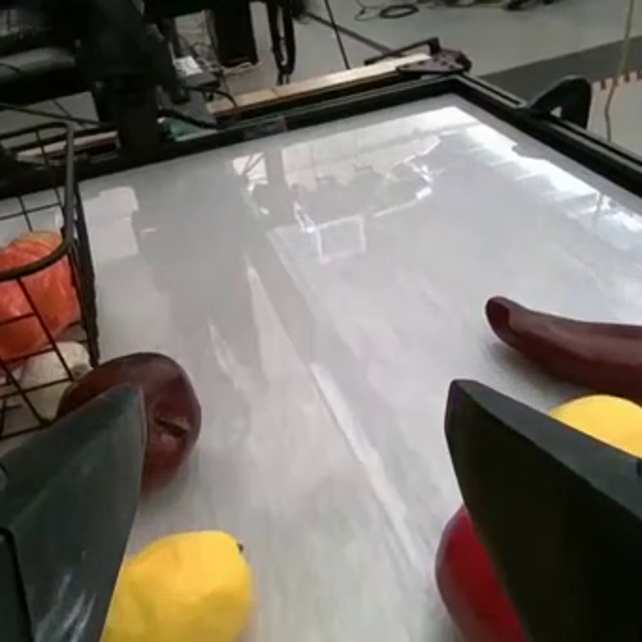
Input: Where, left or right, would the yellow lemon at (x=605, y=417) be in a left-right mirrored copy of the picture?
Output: Left
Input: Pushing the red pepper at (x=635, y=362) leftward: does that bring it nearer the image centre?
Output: Yes
